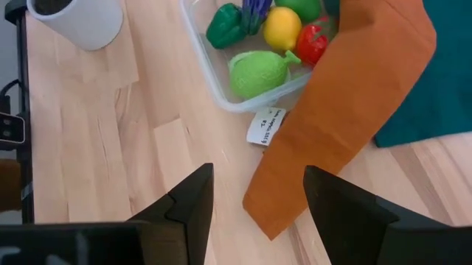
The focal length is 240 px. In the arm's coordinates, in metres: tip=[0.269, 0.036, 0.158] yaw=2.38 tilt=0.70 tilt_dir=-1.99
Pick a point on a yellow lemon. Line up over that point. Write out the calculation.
Yellow lemon: pixel (282, 24)
Going straight down, the gripper lands at: (281, 191)
Gap right in the picture ≈ 0.013 m
Gap up in the picture ≈ 0.174 m
Picture right, in the arm's axes = (cos(yaw), sin(yaw)) = (cos(2.38), sin(2.38)) = (-0.724, 0.690)
Picture up, in the arm's axes = (-sin(yaw), cos(yaw)) = (-0.690, -0.724)
Move = gap right * picture right + gap up * picture up = 0.013 * (-0.724, 0.690) + 0.174 * (-0.690, -0.724) = (-0.129, -0.117) m
Goal = tip + move = (0.269, 0.036) + (-0.129, -0.117) = (0.140, -0.081) m
Length of the move = sqrt((-0.129)^2 + (-0.117)^2) = 0.174 m
Already lined up (within 0.02 m)? 0.174 >= 0.02, so no
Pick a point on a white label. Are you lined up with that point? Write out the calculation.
White label: pixel (269, 116)
Going straight down, the gripper lands at: (281, 191)
Gap right in the picture ≈ -0.011 m
Gap up in the picture ≈ 0.085 m
Picture right, in the arm's axes = (cos(yaw), sin(yaw)) = (cos(2.38), sin(2.38)) = (-0.724, 0.690)
Picture up, in the arm's axes = (-sin(yaw), cos(yaw)) = (-0.690, -0.724)
Move = gap right * picture right + gap up * picture up = -0.011 * (-0.724, 0.690) + 0.085 * (-0.690, -0.724) = (-0.051, -0.069) m
Goal = tip + move = (0.269, 0.036) + (-0.051, -0.069) = (0.218, -0.033) m
Length of the move = sqrt((-0.051)^2 + (-0.069)^2) = 0.086 m
Lined up (within 0.02 m)? 0.086 >= 0.02, so no
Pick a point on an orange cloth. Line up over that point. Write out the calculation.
Orange cloth: pixel (371, 65)
Going straight down, the gripper lands at: (281, 191)
Gap right in the picture ≈ 0.081 m
Gap up in the picture ≈ 0.096 m
Picture right, in the arm's axes = (cos(yaw), sin(yaw)) = (cos(2.38), sin(2.38)) = (-0.724, 0.690)
Picture up, in the arm's axes = (-sin(yaw), cos(yaw)) = (-0.690, -0.724)
Move = gap right * picture right + gap up * picture up = 0.081 * (-0.724, 0.690) + 0.096 * (-0.690, -0.724) = (-0.125, -0.014) m
Goal = tip + move = (0.269, 0.036) + (-0.125, -0.014) = (0.144, 0.022) m
Length of the move = sqrt((-0.125)^2 + (-0.014)^2) = 0.126 m
Already lined up (within 0.02 m)? 0.126 >= 0.02, so no
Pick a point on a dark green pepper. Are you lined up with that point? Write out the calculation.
Dark green pepper: pixel (225, 32)
Going straight down, the gripper lands at: (281, 191)
Gap right in the picture ≈ -0.054 m
Gap up in the picture ≈ 0.181 m
Picture right, in the arm's axes = (cos(yaw), sin(yaw)) = (cos(2.38), sin(2.38)) = (-0.724, 0.690)
Picture up, in the arm's axes = (-sin(yaw), cos(yaw)) = (-0.690, -0.724)
Move = gap right * picture right + gap up * picture up = -0.054 * (-0.724, 0.690) + 0.181 * (-0.690, -0.724) = (-0.086, -0.168) m
Goal = tip + move = (0.269, 0.036) + (-0.086, -0.168) = (0.183, -0.132) m
Length of the move = sqrt((-0.086)^2 + (-0.168)^2) = 0.189 m
Lined up (within 0.02 m)? 0.189 >= 0.02, so no
